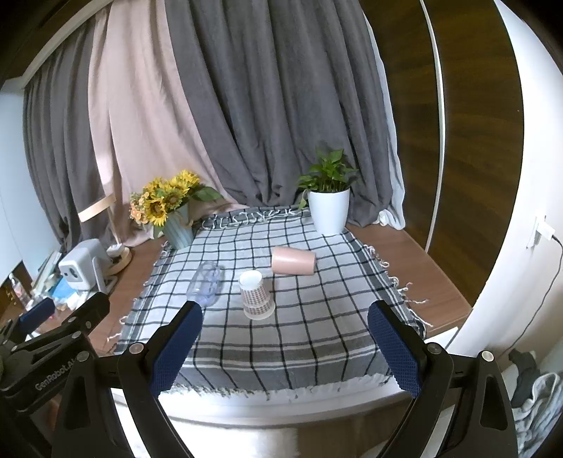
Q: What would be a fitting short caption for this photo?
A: Cups on a checked cloth by a curtained window
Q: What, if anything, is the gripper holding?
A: The gripper is not holding anything.
Q: Check whether the distance from the camera to pixel <205, 92> exceeds 260 millimetres. Yes or no?
A: Yes.
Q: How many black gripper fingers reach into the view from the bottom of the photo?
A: Two
